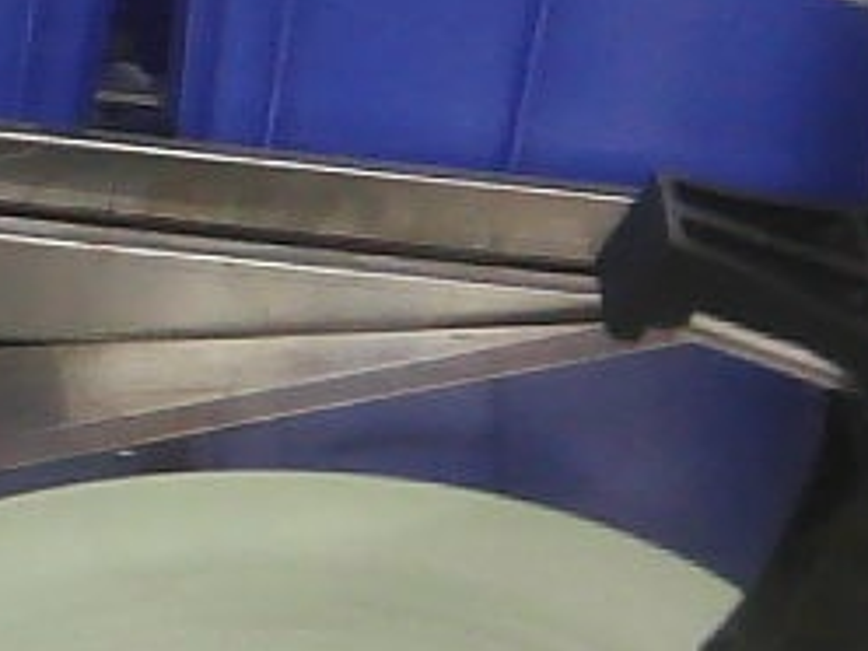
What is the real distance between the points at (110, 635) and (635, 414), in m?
0.41
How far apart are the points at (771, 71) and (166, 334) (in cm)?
27.4
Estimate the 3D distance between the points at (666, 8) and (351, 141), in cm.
13.3
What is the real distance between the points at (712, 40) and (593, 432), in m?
0.16
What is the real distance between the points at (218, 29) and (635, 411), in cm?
23.9
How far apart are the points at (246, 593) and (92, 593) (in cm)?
3.7
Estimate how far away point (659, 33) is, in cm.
68.1
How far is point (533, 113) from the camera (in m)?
0.69
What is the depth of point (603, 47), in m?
0.68
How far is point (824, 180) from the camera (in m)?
0.71
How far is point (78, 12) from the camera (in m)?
0.72
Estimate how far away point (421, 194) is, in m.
0.67
